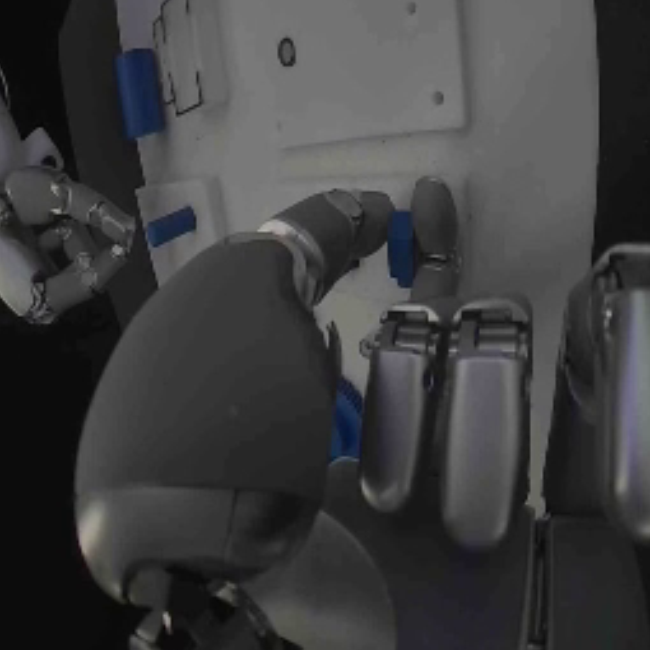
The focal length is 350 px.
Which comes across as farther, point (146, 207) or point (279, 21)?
point (146, 207)

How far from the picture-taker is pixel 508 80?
0.331 ft

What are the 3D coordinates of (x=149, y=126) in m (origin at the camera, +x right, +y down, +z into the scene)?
(-0.147, -0.125, 0.242)

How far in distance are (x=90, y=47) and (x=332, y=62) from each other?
0.433 m

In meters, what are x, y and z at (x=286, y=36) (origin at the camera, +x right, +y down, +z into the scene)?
(-0.021, -0.112, 0.144)

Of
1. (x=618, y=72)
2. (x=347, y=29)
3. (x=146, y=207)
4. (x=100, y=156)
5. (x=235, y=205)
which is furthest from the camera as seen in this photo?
(x=100, y=156)

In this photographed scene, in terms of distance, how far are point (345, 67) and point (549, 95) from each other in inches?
3.36

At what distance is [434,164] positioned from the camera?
133 millimetres

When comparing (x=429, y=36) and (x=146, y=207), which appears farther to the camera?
(x=146, y=207)

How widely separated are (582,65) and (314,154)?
0.129m

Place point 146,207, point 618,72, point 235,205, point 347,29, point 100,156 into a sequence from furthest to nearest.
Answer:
point 100,156 > point 146,207 > point 235,205 > point 347,29 > point 618,72

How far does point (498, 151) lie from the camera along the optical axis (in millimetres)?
114

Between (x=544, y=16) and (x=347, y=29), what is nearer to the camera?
(x=544, y=16)

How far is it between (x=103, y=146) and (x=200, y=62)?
1.075ft

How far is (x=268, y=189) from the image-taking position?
20.2cm

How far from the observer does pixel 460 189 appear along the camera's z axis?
4.95 inches

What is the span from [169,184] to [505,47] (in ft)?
0.848

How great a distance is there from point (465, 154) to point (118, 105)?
0.393 metres

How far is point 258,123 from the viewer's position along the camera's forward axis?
7.42 inches

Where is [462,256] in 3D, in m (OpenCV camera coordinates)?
(0.060, -0.023, 0.141)

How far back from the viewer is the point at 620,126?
3.35 inches

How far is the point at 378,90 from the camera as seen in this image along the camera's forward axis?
127mm

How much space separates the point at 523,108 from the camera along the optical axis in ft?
0.335
